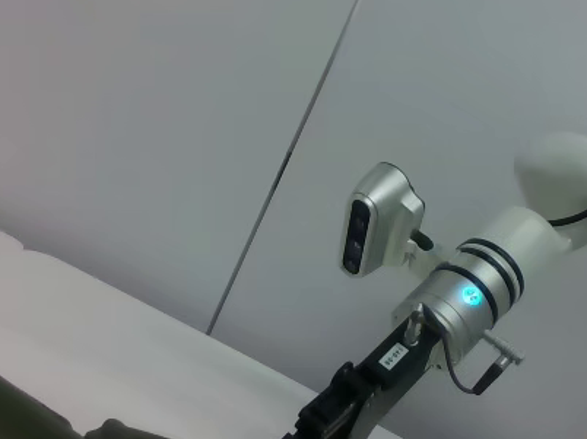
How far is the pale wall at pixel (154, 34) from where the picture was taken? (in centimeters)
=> 88.7 centimeters.
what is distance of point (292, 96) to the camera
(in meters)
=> 0.862 meters.
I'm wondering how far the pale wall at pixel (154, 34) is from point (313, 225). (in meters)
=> 0.247 meters.
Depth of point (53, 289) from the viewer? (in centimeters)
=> 81.4 centimeters.
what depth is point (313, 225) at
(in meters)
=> 0.867 meters.
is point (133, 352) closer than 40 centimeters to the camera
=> No.
